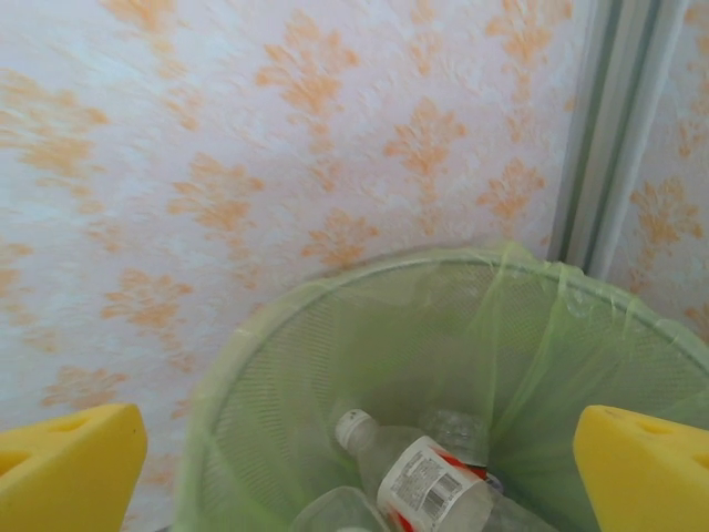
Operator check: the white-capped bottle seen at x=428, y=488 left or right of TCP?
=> right
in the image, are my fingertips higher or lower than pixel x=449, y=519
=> higher
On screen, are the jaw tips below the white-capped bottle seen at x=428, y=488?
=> no
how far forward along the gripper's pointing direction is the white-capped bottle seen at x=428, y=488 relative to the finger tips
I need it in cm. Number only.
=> 11.2
